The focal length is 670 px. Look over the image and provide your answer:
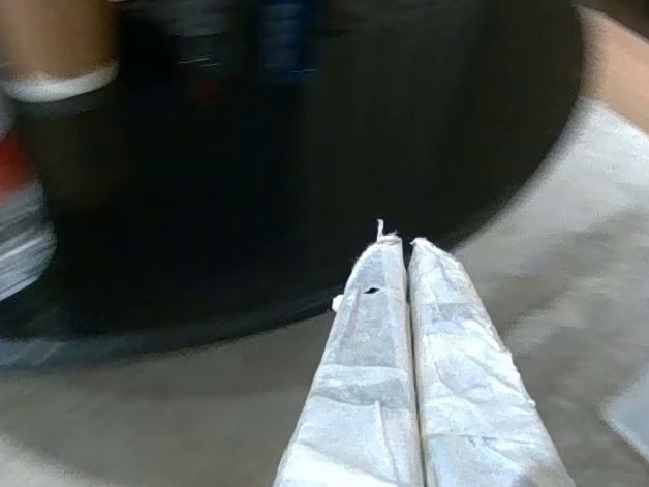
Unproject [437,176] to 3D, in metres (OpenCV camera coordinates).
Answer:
(0.077, -0.045, 0.455)

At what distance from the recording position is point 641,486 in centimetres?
77.4

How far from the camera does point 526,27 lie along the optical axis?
1.974ft

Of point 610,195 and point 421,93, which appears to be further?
point 610,195

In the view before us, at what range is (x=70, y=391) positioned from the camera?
79.6 cm

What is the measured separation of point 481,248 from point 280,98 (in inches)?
23.35

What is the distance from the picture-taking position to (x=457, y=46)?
572 millimetres

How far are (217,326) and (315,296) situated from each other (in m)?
0.057

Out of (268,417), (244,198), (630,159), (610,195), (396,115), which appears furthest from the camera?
(630,159)

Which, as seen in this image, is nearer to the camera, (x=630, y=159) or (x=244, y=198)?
(x=244, y=198)

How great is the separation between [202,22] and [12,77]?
6.21 inches

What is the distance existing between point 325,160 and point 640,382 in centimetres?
64.2

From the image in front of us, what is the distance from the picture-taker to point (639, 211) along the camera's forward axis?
1117 mm

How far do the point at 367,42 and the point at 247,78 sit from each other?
113 millimetres

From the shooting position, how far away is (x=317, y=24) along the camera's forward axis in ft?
1.893

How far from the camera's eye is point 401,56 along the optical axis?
55.5cm

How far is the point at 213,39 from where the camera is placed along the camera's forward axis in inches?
21.55

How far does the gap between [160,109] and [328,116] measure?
0.118m

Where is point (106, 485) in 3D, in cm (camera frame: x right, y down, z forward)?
(-24.0, 26.7, 72.2)

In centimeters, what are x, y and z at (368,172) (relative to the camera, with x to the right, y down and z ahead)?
(3.0, -4.7, 45.3)

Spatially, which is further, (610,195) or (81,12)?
(610,195)

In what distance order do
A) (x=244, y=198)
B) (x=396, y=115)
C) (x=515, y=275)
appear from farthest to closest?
(x=515, y=275), (x=396, y=115), (x=244, y=198)

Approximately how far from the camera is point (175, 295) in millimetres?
366
